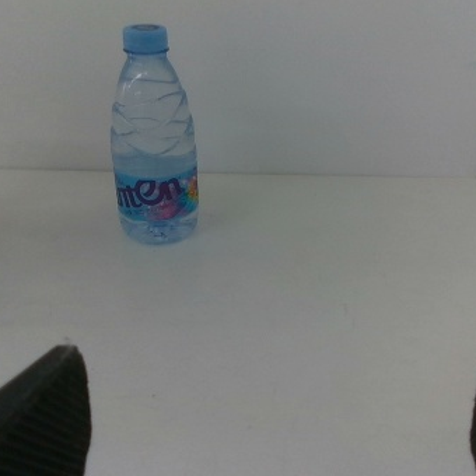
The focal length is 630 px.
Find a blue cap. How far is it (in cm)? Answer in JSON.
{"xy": [144, 37], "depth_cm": 46.0}
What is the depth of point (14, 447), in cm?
8.7
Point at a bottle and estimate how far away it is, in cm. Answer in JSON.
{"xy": [151, 135], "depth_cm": 47.8}
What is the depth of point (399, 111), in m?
0.620
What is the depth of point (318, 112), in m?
0.623
